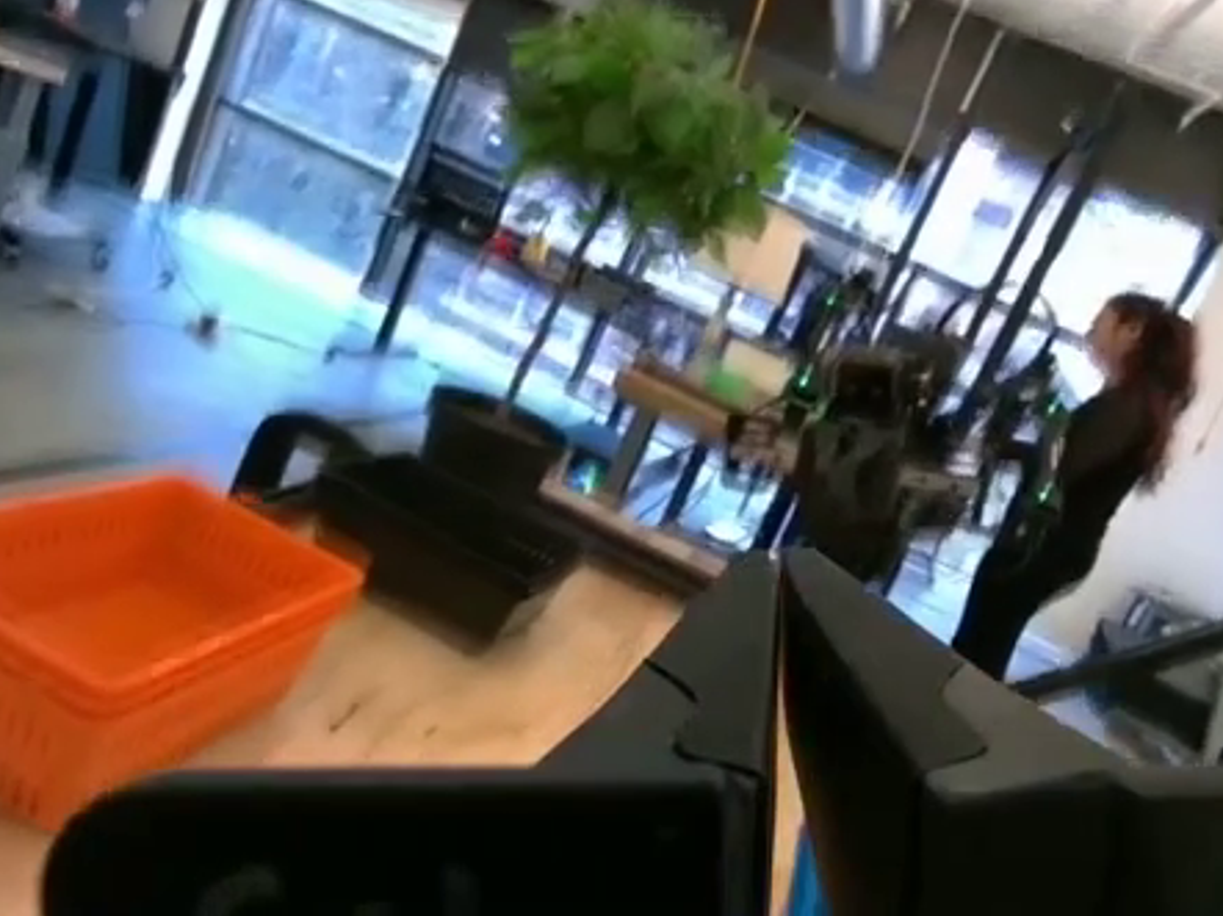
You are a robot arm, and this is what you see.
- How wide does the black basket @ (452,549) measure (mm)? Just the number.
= 161
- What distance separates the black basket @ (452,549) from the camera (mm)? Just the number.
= 548
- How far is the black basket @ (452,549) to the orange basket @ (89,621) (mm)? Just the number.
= 195
